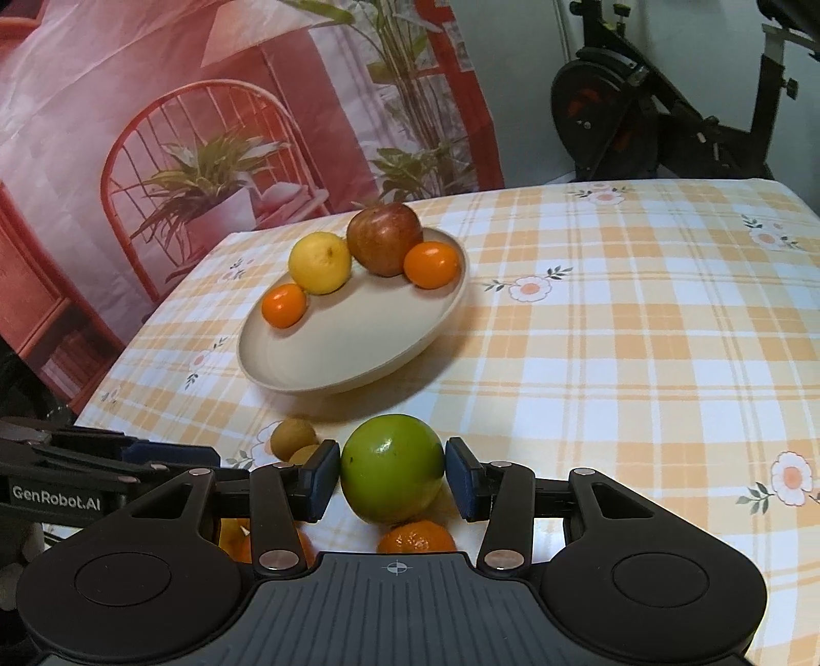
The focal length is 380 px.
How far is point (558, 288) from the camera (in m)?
0.253
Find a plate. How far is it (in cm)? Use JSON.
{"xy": [357, 334], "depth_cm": 29.1}
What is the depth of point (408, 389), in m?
0.240
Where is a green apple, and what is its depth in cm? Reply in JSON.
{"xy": [394, 454], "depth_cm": 13.0}
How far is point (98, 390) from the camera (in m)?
0.431
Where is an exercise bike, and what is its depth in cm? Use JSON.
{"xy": [621, 119], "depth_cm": 83.9}
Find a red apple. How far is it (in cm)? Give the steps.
Location: (383, 234)
Edge pixels: (364, 266), (403, 204)
Apparent size = sqrt((403 - 364)^2 + (266 - 204)^2) = 73 px
Physical size ≈ 6.1 cm
Distance from the camera = focal length * physical size / apparent size = 380 * 6.1 / 73 = 31.8 cm
